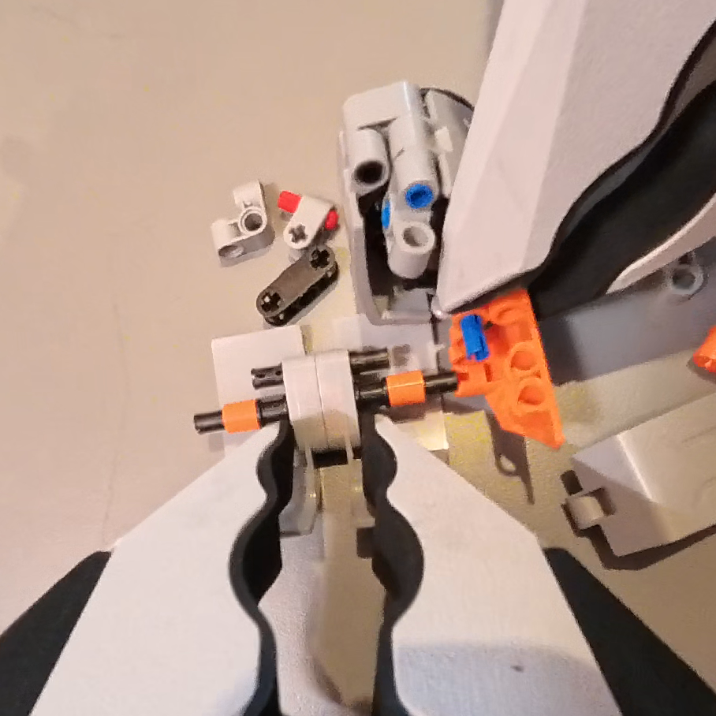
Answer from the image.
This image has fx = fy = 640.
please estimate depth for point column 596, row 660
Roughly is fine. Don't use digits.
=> Three inches.
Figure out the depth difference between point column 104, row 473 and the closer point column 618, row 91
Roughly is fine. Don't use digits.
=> Three inches.
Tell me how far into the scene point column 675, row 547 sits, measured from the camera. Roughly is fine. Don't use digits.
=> Six inches.
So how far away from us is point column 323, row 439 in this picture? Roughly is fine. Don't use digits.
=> Six inches.
